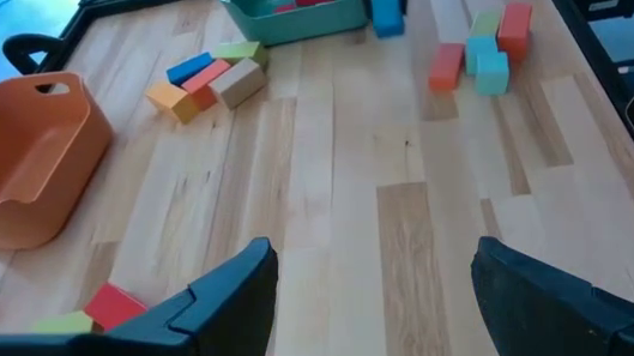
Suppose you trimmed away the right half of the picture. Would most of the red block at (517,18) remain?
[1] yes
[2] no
2

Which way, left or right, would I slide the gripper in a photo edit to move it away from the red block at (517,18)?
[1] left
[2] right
1

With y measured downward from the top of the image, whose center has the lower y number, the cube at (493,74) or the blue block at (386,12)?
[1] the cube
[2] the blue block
2

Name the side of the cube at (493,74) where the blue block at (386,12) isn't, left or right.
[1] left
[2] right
2

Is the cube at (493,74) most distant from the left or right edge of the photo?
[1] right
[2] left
2

